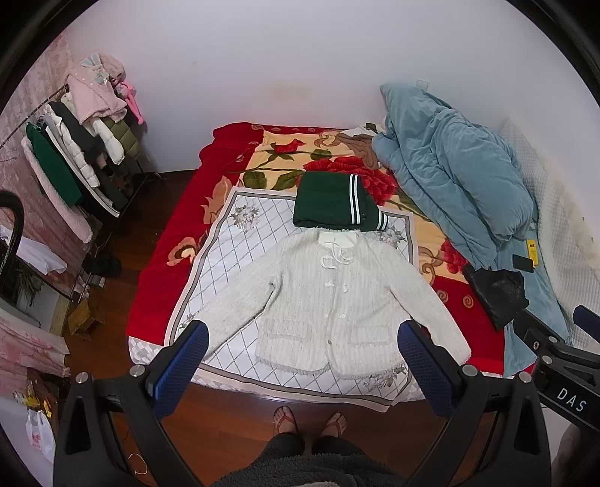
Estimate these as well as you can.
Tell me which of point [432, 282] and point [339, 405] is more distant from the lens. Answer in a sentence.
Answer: Point [339, 405] is deeper.
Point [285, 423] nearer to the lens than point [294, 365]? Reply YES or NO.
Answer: NO
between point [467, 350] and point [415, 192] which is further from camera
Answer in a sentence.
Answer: Point [415, 192] is the farther one.
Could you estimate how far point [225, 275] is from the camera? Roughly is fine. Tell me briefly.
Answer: 0.77 m, roughly.
